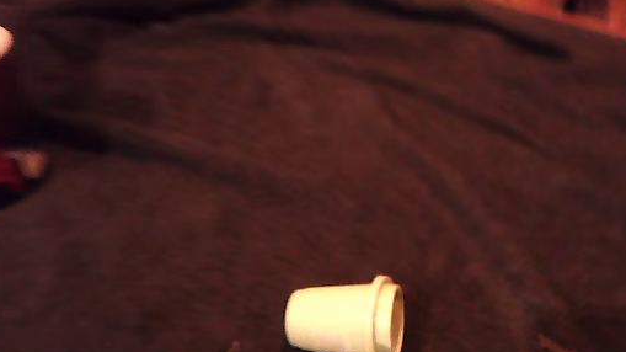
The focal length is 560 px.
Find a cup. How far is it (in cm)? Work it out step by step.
Pixel: (347, 321)
Opposite edges: (285, 323), (404, 323)
Size in the image = 404 − 285 = 119 px
Physical size ≈ 4.8 cm
Distance from the camera = focal length × physical size / size in the image = 560 × 4.8 / 119 = 22.6 cm
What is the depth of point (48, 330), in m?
0.239
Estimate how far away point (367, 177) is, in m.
0.319
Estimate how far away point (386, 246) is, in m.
0.278
